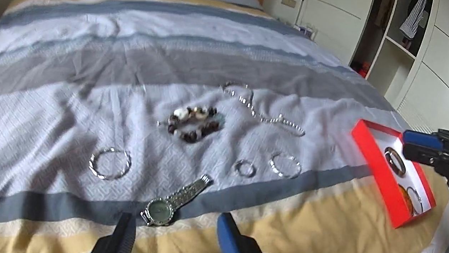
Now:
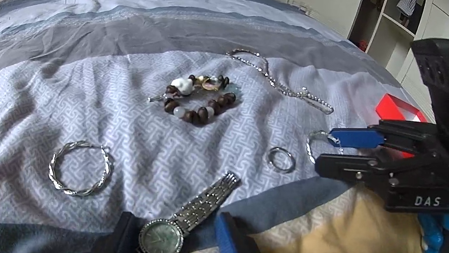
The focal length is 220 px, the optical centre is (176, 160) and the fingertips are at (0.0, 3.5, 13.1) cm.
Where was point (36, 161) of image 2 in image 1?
[80, 158]
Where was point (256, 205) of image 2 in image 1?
[223, 195]
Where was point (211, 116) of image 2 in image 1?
[198, 137]
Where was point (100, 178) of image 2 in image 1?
[123, 169]
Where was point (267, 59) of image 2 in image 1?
[253, 90]
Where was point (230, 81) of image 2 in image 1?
[217, 111]
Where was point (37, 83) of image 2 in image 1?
[76, 102]
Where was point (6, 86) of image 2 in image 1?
[51, 102]
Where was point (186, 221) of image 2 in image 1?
[175, 202]
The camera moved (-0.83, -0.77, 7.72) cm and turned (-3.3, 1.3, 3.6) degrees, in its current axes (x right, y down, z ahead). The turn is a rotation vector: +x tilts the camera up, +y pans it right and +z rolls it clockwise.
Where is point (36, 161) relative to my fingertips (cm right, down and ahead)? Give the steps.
In image 1: (80, 158)
Lens distortion: too large to triangulate
Depth: about 11.5 cm
Right of the camera: about -8.6 cm
Down from the camera: about 0.1 cm
From the fingertips = (right, down, depth) - fingertips = (-8.6, 0.1, 11.5) - (0.0, 3.5, 13.1) = (-8.6, -3.4, -1.6) cm
Between the fingers? no
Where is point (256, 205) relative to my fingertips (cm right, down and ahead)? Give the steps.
In image 1: (223, 195)
Lens distortion: too large to triangulate
Depth: about 11.8 cm
Right of the camera: about 4.5 cm
Down from the camera: about 2.6 cm
From the fingertips = (right, down, depth) - fingertips = (4.5, 2.6, 11.8) - (0.0, 3.5, 13.1) = (4.5, -0.9, -1.3) cm
Between the fingers? maybe
